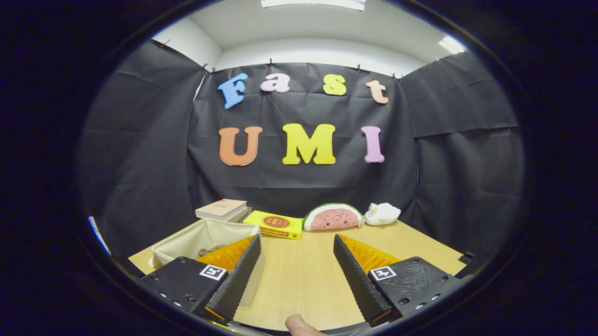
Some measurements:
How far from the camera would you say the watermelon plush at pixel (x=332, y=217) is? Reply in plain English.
Close to 66.8 cm.
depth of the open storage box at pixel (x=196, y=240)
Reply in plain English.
Somewhere near 31.0 cm.
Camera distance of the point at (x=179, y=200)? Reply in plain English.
Approximately 78.4 cm.
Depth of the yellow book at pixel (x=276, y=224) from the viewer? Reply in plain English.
Depth: 63.0 cm.
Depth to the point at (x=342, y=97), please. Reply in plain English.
Looks like 100.5 cm.
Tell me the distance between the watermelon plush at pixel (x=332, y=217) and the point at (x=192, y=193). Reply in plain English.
Roughly 101.1 cm in a straight line.
